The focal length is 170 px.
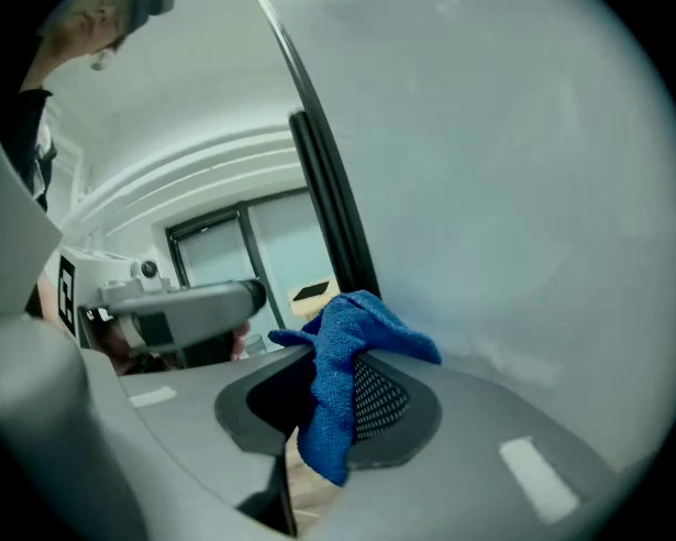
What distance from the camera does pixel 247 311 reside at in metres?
0.094

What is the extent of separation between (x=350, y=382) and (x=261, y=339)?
66.59 inches

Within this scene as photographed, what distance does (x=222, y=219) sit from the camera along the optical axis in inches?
55.60

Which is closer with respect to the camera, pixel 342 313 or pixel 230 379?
pixel 230 379

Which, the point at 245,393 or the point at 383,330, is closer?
the point at 245,393

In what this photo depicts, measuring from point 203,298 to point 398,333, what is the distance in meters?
0.115

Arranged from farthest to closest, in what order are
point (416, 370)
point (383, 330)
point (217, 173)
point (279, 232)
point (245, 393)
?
point (279, 232)
point (217, 173)
point (383, 330)
point (416, 370)
point (245, 393)

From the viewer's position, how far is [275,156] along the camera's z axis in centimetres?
130.5

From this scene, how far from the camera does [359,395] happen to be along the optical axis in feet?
0.279

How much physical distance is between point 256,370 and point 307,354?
0.030m

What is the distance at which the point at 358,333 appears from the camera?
97mm

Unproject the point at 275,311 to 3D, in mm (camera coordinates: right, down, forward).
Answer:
(-668, 443, 1687)

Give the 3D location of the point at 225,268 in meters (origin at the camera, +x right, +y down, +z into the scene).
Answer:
(-1.115, -0.013, 1.469)

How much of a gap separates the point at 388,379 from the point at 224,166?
173.0cm

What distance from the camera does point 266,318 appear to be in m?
1.637

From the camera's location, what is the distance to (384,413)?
0.213 feet

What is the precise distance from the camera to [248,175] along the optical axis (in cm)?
130.3

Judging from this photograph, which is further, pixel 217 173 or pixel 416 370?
pixel 217 173

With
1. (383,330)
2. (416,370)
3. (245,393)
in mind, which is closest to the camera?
(245,393)

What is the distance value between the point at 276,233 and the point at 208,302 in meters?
1.774

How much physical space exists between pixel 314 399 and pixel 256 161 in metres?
1.728

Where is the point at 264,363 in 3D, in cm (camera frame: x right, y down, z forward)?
(-3.7, 4.7, 7.4)

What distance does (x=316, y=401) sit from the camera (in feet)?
0.284
